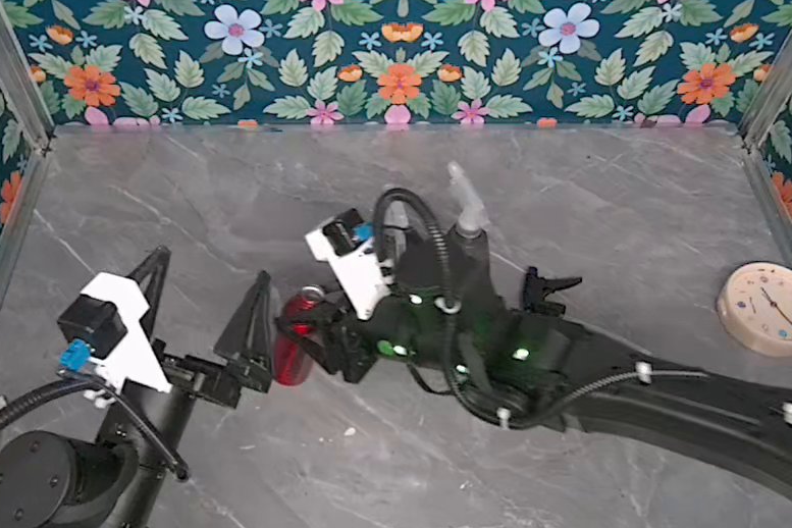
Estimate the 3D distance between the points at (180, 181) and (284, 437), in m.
0.450
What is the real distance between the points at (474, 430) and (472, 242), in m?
0.231
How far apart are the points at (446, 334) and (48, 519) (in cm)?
29.9
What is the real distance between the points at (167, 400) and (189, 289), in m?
0.528
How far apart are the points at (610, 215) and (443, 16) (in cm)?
38.8
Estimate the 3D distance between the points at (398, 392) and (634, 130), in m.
0.625
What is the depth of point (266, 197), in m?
1.148
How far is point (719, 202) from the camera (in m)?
1.136
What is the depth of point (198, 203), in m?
1.138
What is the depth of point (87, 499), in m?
0.444
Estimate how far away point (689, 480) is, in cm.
87.2
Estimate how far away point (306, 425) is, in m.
0.920
